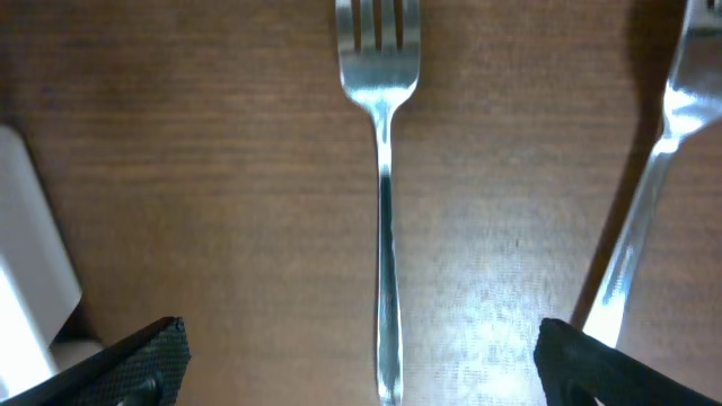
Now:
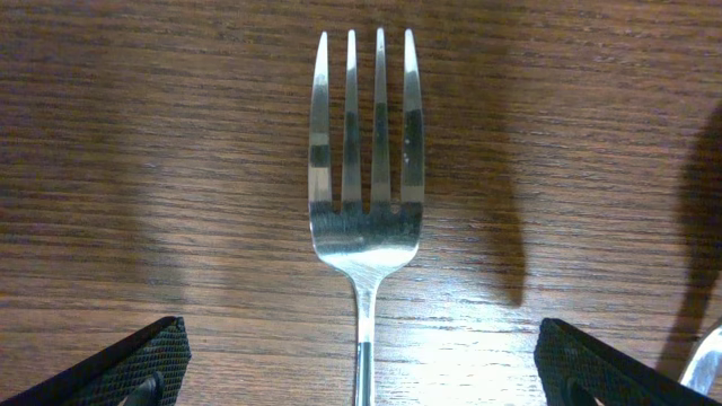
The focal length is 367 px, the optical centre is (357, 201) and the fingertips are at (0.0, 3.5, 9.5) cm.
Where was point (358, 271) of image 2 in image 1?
[375, 106]
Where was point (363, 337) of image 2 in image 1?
[382, 173]
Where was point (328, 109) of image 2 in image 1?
out of view
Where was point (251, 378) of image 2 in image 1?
[298, 214]
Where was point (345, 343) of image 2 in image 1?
[370, 179]
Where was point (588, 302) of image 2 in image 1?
[560, 136]
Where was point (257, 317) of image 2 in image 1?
[301, 162]
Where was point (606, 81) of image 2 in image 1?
out of view
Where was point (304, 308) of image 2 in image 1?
[336, 151]
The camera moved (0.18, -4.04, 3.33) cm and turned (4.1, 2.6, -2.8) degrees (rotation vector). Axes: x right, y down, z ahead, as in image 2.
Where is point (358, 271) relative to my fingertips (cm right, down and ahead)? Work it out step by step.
In image 1: (375, 106)
Lens distortion: small
Without the rotation = (375, 106) rotated by (-4.1, -2.6, 2.8) degrees = (362, 134)
Shift in y = 134 - 271 = -137 px
Pixels from centre = 134 - 201 = -67 px
Depth = (focal length * move down - pixels from centre * move ahead) / shift = (367 * (-4.04) - (-67) * 3.33) / (-137) = (-1482.68 - (-223.11)) / (-137) = -1259.57 / (-137) = 9.2 cm
Right of the camera = (x - centre x) * depth / focal length = (358 - 357) * 9.2 / 367 = 0.0 cm
Down from the camera = (y - centre y) * depth / focal length = (271 - 201) * 9.2 / 367 = 1.8 cm
Offset = (right, down, depth) - fingertips = (0.0, 1.8, 9.2) - (0.0, 3.5, 9.5) = (0.0, -1.7, -0.3) cm
Between the fingers? maybe
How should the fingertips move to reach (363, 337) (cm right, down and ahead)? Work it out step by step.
In image 1: (382, 173)
Lens distortion: small
Without the rotation = (382, 173) rotated by (-4.1, -2.6, 2.8) degrees = (366, 200)
Shift in y = 200 - 337 = -137 px
Pixels from centre = 200 - 201 = -1 px
Depth = (focal length * move down - pixels from centre * move ahead) / shift = (367 * (-4.04) - (-1) * 3.33) / (-137) = (-1482.68 - (-3.33)) / (-137) = -1479.35 / (-137) = 10.8 cm
Right of the camera = (x - centre x) * depth / focal length = (363 - 357) * 10.8 / 367 = 0.2 cm
Down from the camera = (y - centre y) * depth / focal length = (337 - 201) * 10.8 / 367 = 4.0 cm
Offset = (right, down, depth) - fingertips = (0.2, 4.0, 10.8) - (0.0, 3.5, 9.5) = (0.2, 0.5, 1.3) cm
Between the fingers? maybe
